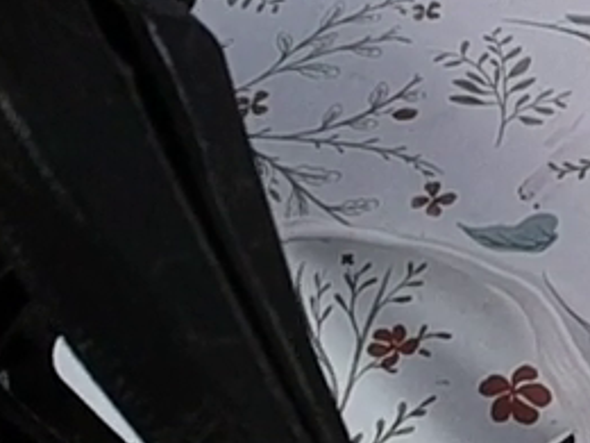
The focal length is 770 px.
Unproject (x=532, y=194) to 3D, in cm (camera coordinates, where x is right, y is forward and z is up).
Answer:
(6.9, 21.9, 0.8)

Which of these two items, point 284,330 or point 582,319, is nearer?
point 284,330

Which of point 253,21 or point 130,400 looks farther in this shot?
point 253,21

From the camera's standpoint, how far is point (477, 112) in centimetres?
24.4

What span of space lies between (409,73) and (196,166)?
0.655ft

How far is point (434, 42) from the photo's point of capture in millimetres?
271

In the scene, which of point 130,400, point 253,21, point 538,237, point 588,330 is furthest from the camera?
point 253,21

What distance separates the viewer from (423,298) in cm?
20.8

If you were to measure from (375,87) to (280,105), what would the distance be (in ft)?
0.11

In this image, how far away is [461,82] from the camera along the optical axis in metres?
0.26

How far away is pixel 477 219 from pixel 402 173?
30 millimetres

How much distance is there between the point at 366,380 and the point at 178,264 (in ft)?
0.46

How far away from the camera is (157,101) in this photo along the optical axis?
7.9 centimetres

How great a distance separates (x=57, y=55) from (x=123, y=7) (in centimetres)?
1.8

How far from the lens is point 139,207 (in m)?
0.06

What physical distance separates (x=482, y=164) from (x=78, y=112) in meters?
0.18

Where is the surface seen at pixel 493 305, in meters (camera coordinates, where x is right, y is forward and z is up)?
(0.053, 0.200, -0.022)

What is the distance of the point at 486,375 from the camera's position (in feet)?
0.62

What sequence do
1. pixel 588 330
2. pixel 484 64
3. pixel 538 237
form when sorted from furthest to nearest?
1. pixel 484 64
2. pixel 538 237
3. pixel 588 330

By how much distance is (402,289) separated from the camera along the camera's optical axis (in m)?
0.21

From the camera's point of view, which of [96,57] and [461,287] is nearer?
[96,57]

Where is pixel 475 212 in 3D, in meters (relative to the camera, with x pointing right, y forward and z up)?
(0.052, 0.220, 0.003)

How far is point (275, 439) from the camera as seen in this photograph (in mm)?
65
